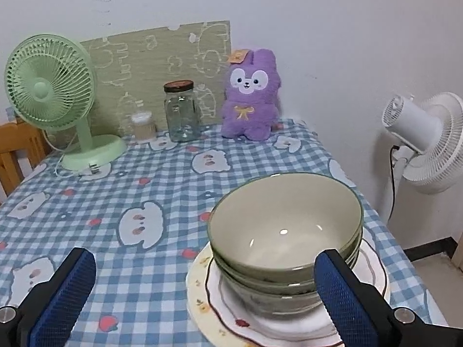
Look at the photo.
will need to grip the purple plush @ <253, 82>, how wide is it around 12.1 cm
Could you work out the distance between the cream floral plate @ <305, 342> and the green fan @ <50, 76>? around 58.9 cm
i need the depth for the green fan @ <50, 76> around 51.5 cm
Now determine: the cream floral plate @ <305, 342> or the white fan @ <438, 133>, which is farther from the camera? the white fan
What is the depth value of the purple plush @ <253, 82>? around 66.6 cm
